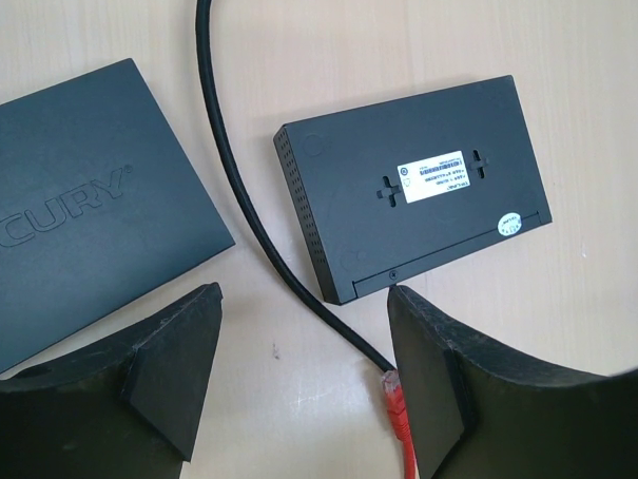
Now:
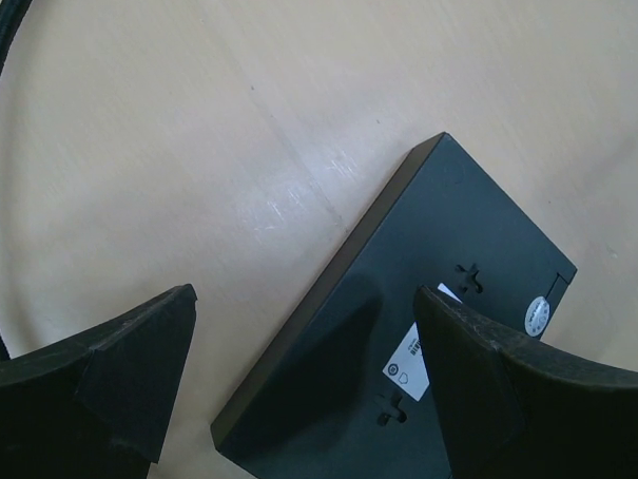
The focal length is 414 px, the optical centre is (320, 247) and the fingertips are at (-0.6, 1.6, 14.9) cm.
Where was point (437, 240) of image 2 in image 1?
[469, 126]
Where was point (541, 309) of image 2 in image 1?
[514, 222]
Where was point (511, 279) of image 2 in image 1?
[504, 188]
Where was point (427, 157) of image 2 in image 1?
[487, 80]
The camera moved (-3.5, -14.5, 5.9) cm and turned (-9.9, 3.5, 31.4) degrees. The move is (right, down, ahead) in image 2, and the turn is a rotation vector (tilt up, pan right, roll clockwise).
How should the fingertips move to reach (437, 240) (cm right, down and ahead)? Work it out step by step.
In image 1: (469, 126)
Lens distortion: small
With the camera's turn undone = (469, 126) rotated by (9.9, -3.5, -31.4) degrees = (343, -10)
Shift in y = -10 - 240 = -250 px
Pixels from centre = -10 - 247 = -257 px
Depth = (focal length × move down - pixels from centre × move ahead) / shift = (414 × (-14.5) - (-257) × 5.9) / (-250) = (-6003 - (-1516.3)) / (-250) = -4486.7 / (-250) = 17.9 cm
Right of the camera = (x - centre x) × depth / focal length = (437 - 320) × 17.9 / 414 = 5.1 cm
Down from the camera = (y - centre y) × depth / focal length = (240 - 247) × 17.9 / 414 = -0.3 cm
From the fingertips = (right, down, depth) - fingertips = (5.1, -0.3, 17.9) - (-0.6, 1.6, 14.9) = (5.7, -1.9, 3.0) cm
Between the fingers? no
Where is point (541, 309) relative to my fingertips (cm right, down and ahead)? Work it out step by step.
In image 1: (514, 222)
Lens distortion: small
With the camera's turn undone = (514, 222) rotated by (9.9, -3.5, -31.4) degrees = (432, 60)
Shift in y = 60 - 309 = -249 px
Pixels from centre = 60 - 247 = -187 px
Depth = (focal length × move down - pixels from centre × move ahead) / shift = (414 × (-14.5) - (-187) × 5.9) / (-249) = (-6003 - (-1103.3)) / (-249) = -4899.7 / (-249) = 19.7 cm
Right of the camera = (x - centre x) × depth / focal length = (541 - 320) × 19.7 / 414 = 10.5 cm
Down from the camera = (y - centre y) × depth / focal length = (309 - 247) × 19.7 / 414 = 3.0 cm
From the fingertips = (right, down, depth) - fingertips = (10.5, 3.0, 19.7) - (-0.6, 1.6, 14.9) = (11.1, 1.4, 4.8) cm
Between the fingers? no
